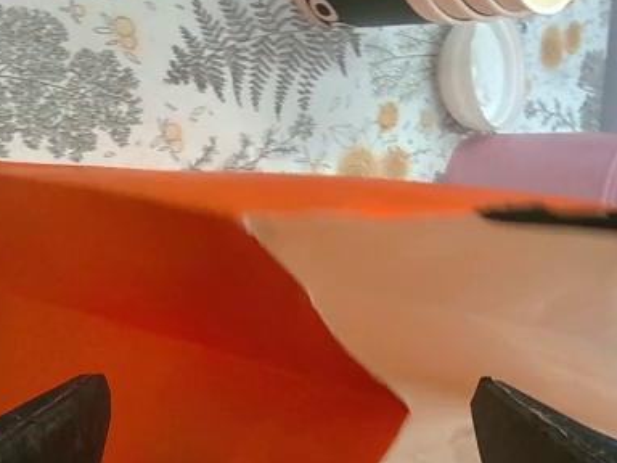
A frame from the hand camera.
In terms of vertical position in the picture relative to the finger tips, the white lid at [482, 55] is further up.
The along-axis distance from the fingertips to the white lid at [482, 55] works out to 39.6 centimetres.
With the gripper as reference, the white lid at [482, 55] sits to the right.
